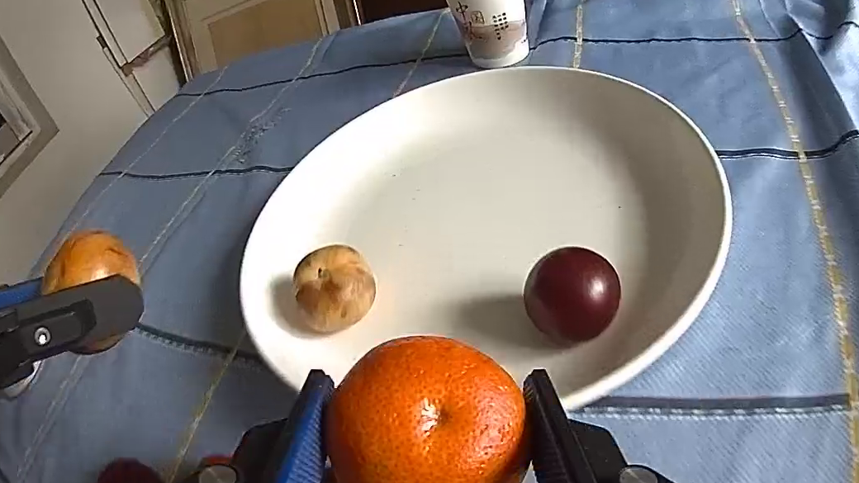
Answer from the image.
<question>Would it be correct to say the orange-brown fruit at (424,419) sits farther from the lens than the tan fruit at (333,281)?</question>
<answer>no</answer>
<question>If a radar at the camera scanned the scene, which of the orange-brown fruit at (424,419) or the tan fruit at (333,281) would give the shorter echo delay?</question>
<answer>the orange-brown fruit</answer>
